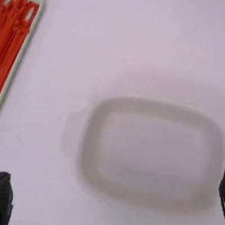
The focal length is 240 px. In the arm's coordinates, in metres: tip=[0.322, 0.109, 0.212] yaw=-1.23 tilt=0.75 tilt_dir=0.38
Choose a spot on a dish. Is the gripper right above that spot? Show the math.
Dish: pixel (151, 152)
Spot straight below the gripper: (126, 173)
Gap right in the picture ≈ 0.038 m
Gap up in the picture ≈ 0.029 m
Picture right, in the arm's axes = (cos(yaw), sin(yaw)) = (cos(-1.23), sin(-1.23)) = (0.334, -0.942)
Picture up, in the arm's axes = (-sin(yaw), cos(yaw)) = (0.942, 0.334)
Move = gap right * picture right + gap up * picture up = 0.038 * (0.334, -0.942) + 0.029 * (0.942, 0.334) = (0.040, -0.026) m
Target = tip + move = (0.322, 0.109) + (0.040, -0.026) = (0.362, 0.083) m
Length of the move = sqrt(0.040^2 + (-0.026)^2) = 0.048 m
Lined up (within 0.02 m)? 0.048 >= 0.02, so no
